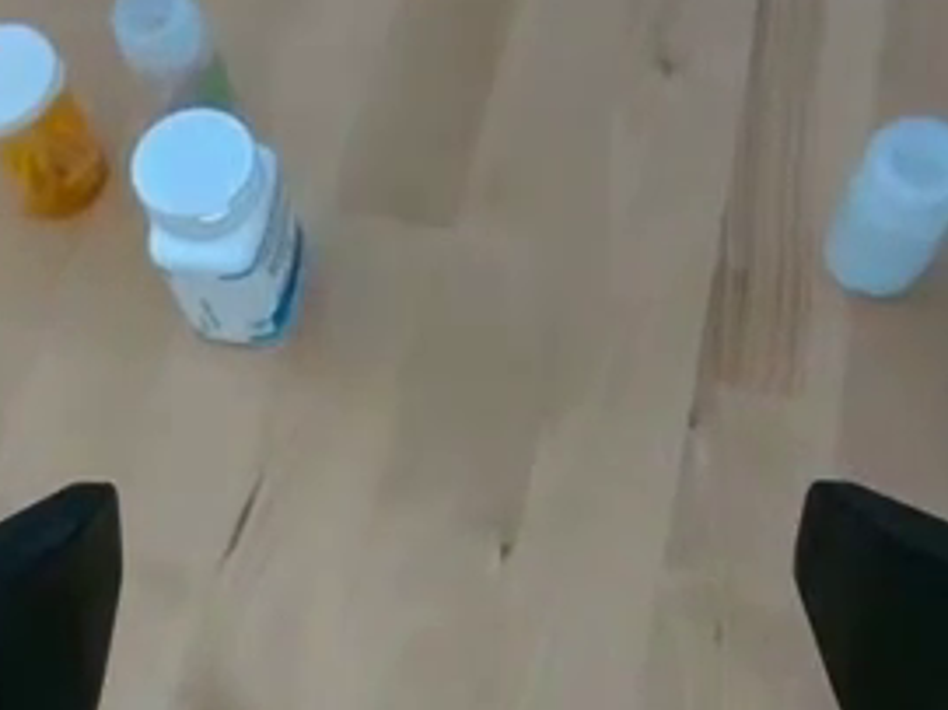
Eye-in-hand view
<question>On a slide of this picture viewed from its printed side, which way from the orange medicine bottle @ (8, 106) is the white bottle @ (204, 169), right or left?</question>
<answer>right</answer>
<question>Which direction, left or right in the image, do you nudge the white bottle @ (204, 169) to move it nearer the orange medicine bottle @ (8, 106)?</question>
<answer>left</answer>
